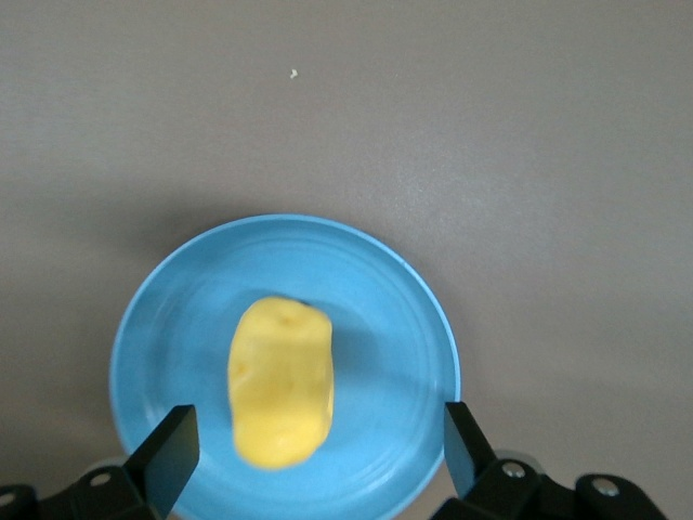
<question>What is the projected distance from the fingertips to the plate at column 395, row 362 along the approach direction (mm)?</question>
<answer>~84 mm</answer>
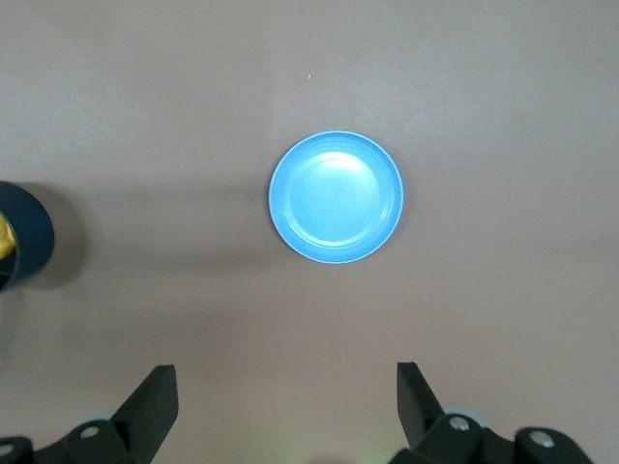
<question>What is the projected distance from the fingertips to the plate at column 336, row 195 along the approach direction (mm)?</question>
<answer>~412 mm</answer>
